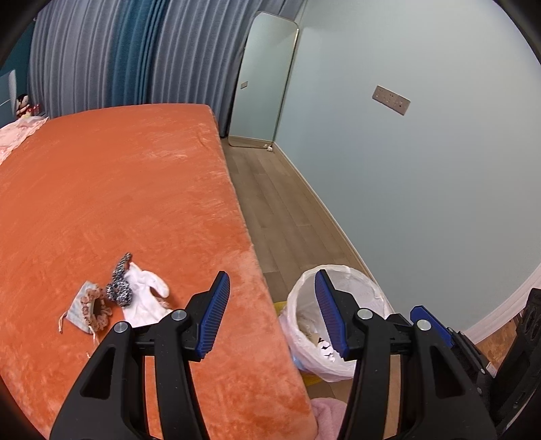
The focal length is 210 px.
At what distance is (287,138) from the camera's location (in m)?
1.868

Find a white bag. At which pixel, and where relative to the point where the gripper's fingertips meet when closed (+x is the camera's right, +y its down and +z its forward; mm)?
(307, 355), offset (59, 183, 149)

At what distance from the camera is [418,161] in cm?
77.7

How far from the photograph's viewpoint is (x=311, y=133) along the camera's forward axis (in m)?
1.524

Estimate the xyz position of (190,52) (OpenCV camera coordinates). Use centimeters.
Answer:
(-69.1, -143.2, 125.2)

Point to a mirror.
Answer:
(264,81)

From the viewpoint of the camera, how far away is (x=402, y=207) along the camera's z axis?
0.888 metres

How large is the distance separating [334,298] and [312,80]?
70.99 inches

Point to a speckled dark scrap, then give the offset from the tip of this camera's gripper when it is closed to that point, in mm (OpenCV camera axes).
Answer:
(119,284), offset (-254, 74, 138)

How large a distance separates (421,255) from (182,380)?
1061 mm

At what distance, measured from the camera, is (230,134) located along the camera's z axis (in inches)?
77.03

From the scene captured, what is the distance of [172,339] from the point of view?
64mm

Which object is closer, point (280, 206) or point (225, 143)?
point (280, 206)

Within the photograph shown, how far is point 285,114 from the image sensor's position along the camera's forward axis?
186.7 cm

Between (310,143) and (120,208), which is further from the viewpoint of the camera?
(310,143)

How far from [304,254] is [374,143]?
751 millimetres

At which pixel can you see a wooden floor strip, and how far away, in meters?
(281, 210), 1.399 meters

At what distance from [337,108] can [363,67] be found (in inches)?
14.37

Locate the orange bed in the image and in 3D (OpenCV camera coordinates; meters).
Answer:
[118, 190], at (-0.438, -0.086, 0.477)

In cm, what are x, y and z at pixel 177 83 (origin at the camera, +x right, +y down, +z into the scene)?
(-82.8, -121.0, 141.4)

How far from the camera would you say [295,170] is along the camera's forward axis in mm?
1770

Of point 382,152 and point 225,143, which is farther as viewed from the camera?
point 225,143

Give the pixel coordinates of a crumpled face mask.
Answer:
(86, 306)
